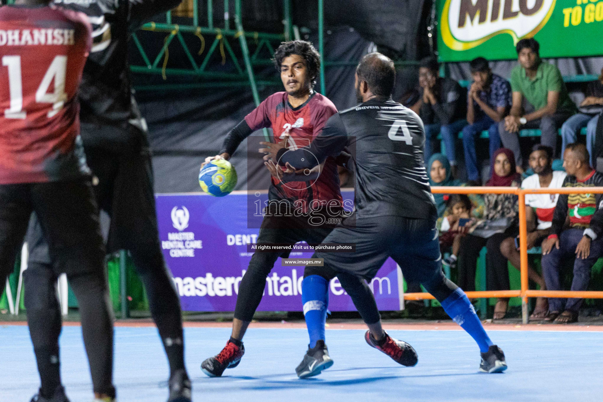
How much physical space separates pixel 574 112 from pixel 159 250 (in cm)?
1325

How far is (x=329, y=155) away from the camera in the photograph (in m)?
9.70

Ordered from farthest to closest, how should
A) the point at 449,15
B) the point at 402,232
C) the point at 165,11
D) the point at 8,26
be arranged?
the point at 449,15 → the point at 402,232 → the point at 165,11 → the point at 8,26

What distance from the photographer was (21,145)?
241 inches

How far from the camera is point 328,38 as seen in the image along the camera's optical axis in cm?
2387

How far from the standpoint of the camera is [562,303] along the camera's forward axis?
54.3 feet

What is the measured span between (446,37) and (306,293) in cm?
1307

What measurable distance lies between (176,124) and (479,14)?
536 centimetres

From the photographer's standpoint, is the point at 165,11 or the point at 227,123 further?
the point at 227,123

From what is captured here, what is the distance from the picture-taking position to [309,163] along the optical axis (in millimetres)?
9887

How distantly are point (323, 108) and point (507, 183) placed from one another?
814cm

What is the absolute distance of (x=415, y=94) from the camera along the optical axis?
21.1 m

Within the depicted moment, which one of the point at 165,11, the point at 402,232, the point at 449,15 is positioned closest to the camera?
the point at 165,11

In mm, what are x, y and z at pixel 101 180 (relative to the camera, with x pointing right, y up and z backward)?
(-870, 88, -6974)

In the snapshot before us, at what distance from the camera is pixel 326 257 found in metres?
9.38

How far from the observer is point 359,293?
389 inches

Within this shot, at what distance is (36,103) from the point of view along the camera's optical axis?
241 inches

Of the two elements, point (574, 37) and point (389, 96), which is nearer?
point (389, 96)

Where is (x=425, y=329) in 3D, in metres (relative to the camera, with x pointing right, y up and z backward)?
(1.19, -1.23, -15.33)

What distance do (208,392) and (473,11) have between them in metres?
14.3

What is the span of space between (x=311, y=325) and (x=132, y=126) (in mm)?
2920

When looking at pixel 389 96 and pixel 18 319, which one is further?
pixel 18 319

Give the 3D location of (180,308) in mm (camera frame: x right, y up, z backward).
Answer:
(-528, -471, -7000)
